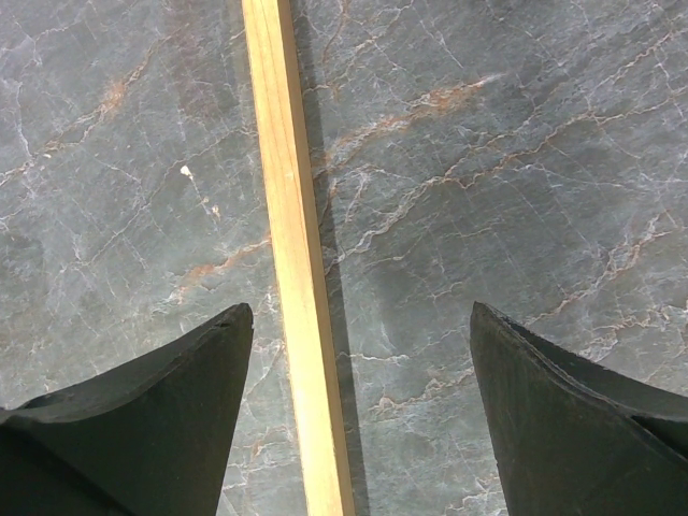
closer to viewer pixel (72, 259) vs pixel (328, 161): pixel (328, 161)
the wooden rail @ (297, 269) depth estimate: 20.0 cm
measured distance pixel (145, 385) to pixel (417, 238): 13.2 cm
